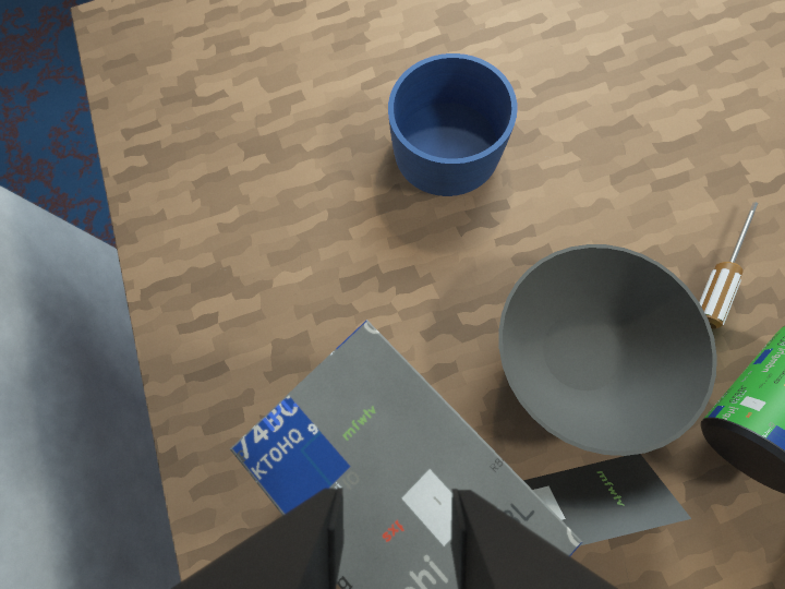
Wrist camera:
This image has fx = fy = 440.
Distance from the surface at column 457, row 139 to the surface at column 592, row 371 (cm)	25.1 centimetres
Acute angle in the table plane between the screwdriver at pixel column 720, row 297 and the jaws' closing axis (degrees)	61°
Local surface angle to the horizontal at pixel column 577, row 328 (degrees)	0°
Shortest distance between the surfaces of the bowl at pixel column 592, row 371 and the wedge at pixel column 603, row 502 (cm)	3.3 centimetres
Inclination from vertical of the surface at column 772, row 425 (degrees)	58°
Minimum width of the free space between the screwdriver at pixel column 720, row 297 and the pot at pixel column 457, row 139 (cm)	21.0 centimetres
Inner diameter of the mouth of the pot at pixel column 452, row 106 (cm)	10.1 centimetres
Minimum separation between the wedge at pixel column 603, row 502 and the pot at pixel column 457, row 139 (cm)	25.8 centimetres
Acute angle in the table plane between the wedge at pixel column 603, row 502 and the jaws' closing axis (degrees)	13°
